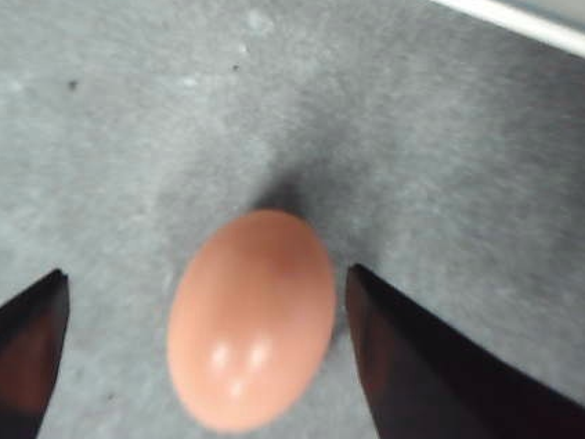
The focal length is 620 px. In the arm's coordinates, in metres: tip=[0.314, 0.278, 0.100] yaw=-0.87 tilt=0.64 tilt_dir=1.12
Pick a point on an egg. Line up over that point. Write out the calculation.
Egg: at (251, 317)
Where the gripper would land: (249, 284)
Error right in the image ≈ 0.000 m
Error up in the image ≈ -0.008 m
Image right, in the arm's axes = (cos(yaw), sin(yaw)) = (cos(-0.87), sin(-0.87)) = (0.645, -0.764)
Image up, in the arm's axes = (-sin(yaw), cos(yaw)) = (0.764, 0.645)
Move = error right * image right + error up * image up = 0.000 * (0.645, -0.764) + (-0.008) * (0.764, 0.645) = (-0.006, -0.005) m
Goal = tip + move = (0.314, 0.278) + (-0.006, -0.005) = (0.308, 0.273) m
Length of the move = sqrt((-0.006)^2 + (-0.005)^2) = 0.008 m
Already lined up (within 0.02 m)? 0.008 < 0.02, so yes
